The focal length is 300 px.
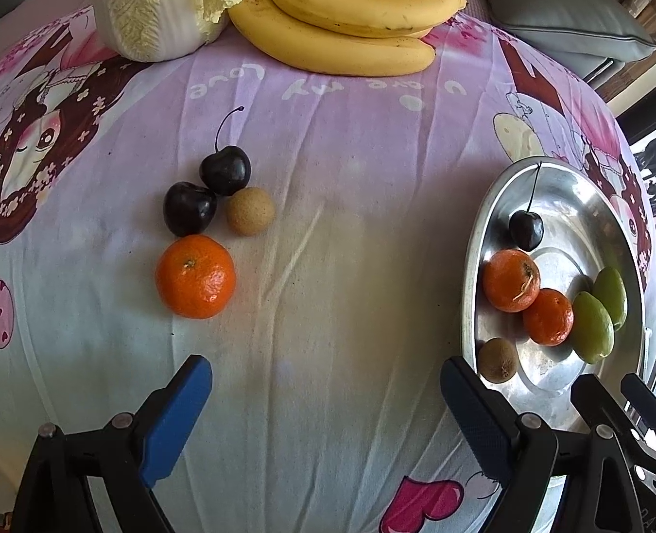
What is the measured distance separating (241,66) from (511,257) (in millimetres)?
223

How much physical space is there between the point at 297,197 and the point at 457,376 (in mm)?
122

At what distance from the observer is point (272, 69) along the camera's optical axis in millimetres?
182

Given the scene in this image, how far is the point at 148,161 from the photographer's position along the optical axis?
156 millimetres

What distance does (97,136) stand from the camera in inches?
6.13

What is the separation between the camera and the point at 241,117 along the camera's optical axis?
0.558 feet

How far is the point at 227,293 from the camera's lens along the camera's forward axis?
0.134 metres

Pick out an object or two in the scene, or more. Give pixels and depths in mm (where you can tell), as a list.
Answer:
- tan longan [250,211]: 143 mm
- plate [583,214]
- napa cabbage [161,1]
- pink cartoon cloth [325,136]: 174 mm
- tangerine [195,276]: 122 mm

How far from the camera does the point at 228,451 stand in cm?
12.9

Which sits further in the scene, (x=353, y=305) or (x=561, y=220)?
(x=561, y=220)

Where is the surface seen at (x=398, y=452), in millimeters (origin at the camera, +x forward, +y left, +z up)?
(139, -40, -102)

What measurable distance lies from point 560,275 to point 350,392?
0.185 metres

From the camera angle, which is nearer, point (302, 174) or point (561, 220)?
point (302, 174)

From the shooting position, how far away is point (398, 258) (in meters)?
0.164

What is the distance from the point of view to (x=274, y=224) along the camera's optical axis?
16.0 centimetres

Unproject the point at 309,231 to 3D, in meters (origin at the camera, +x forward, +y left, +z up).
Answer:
(0.161, 0.010, 0.019)

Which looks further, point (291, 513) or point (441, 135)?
point (441, 135)

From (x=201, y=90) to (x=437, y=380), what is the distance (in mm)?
242
